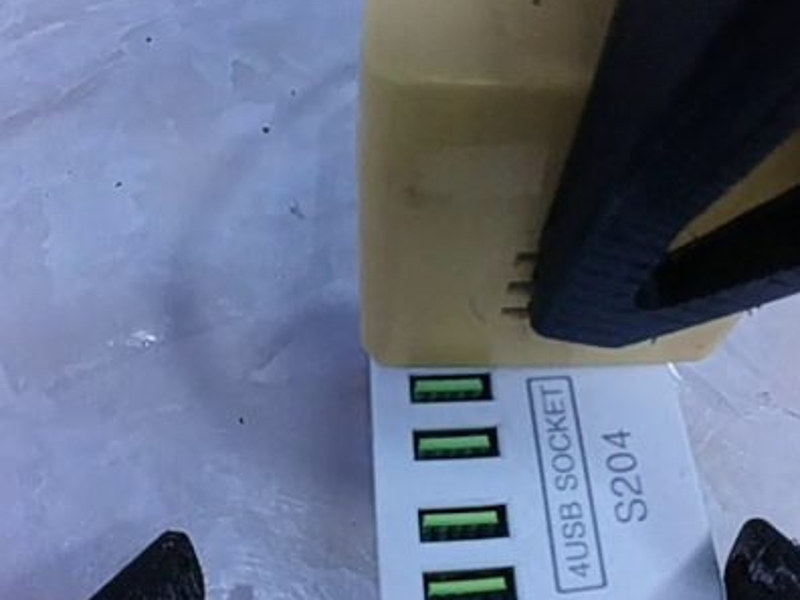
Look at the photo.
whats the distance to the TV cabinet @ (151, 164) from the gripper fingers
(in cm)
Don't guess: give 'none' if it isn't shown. none
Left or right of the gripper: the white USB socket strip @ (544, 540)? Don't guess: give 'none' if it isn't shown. right
